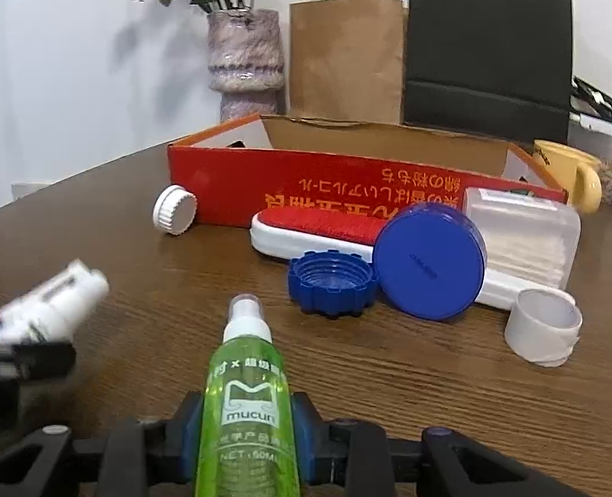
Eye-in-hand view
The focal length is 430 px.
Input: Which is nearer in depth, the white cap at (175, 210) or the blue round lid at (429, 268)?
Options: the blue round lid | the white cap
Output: the blue round lid
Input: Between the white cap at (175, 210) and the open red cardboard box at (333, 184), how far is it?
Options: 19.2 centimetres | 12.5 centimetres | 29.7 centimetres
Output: 12.5 centimetres
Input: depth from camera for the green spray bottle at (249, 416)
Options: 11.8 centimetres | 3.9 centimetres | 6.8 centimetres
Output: 11.8 centimetres
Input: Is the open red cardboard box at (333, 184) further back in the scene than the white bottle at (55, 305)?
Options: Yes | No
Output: Yes
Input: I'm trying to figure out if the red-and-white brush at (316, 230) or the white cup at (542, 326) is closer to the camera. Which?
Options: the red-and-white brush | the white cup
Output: the white cup
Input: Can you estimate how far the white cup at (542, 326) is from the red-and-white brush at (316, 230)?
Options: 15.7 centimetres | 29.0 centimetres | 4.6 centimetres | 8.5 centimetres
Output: 15.7 centimetres
